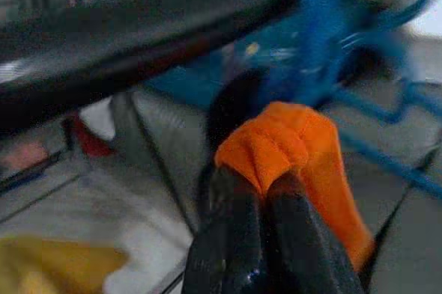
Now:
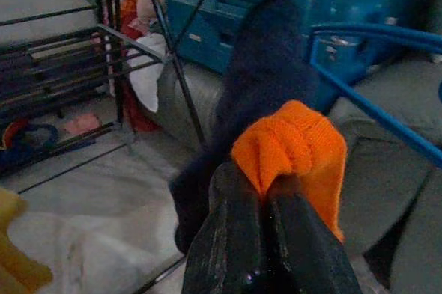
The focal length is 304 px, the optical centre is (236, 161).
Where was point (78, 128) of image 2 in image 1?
[22, 160]
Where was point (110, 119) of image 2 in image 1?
[58, 146]
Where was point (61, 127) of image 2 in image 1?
[2, 161]
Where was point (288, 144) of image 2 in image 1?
moved
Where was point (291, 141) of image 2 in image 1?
moved
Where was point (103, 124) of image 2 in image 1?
[51, 153]
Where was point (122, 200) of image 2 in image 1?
[81, 240]
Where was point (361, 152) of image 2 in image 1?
hidden
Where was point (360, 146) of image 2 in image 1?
hidden
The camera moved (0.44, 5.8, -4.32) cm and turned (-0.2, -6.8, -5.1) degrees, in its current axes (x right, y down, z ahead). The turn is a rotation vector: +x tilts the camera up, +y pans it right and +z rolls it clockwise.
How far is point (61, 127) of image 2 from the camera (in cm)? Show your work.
Match in image 1: (2, 161)
Lens distortion: small
Corrected for the turn = (2, 161) rotated by (0.2, 6.8, 5.1) degrees = (56, 142)
Shift in y = 142 - 127 = 15 px
Pixels from centre = 142 - 161 = -19 px
Depth = (focal length * move down - pixels from centre * move ahead) / shift = (304 * 5.8 - (-19) * (-4.32)) / 15 = (1763.2 - 82.08) / 15 = 1681.12 / 15 = 112.1 cm
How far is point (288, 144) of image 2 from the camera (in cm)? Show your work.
Match in image 1: it moved, so can't triangulate
Estimated depth ≈ 8.5 cm
